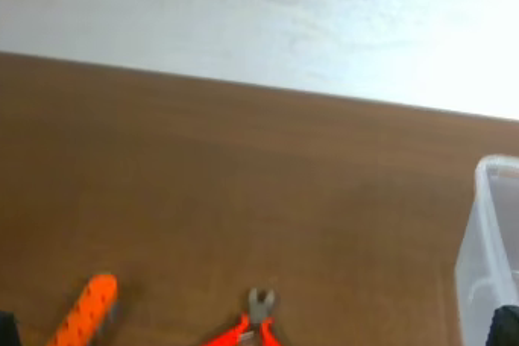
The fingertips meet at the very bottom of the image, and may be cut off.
how far do the fingers have to go forward to get to the red-black pliers
185 mm.
